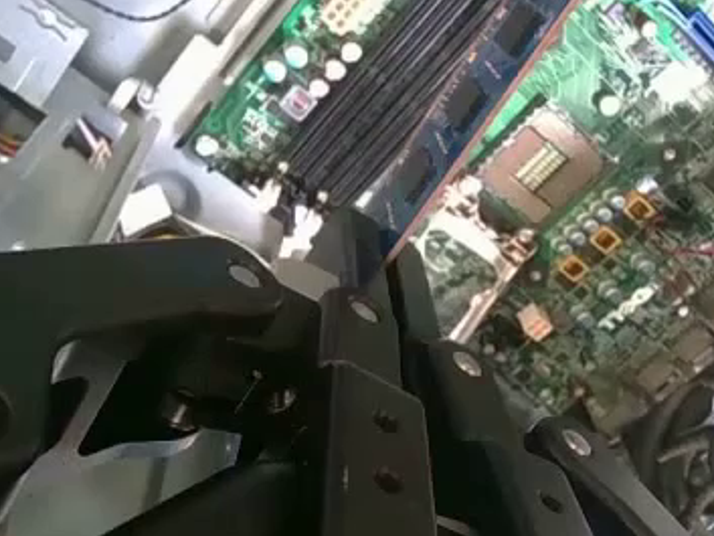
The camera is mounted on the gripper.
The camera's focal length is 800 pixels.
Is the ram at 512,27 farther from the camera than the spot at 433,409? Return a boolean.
True
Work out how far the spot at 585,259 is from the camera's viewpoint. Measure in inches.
14.0in
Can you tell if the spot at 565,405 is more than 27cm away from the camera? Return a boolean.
True
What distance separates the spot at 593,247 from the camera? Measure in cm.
35.3cm
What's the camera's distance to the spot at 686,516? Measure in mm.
297mm
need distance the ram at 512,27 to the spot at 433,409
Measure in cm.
8.3cm
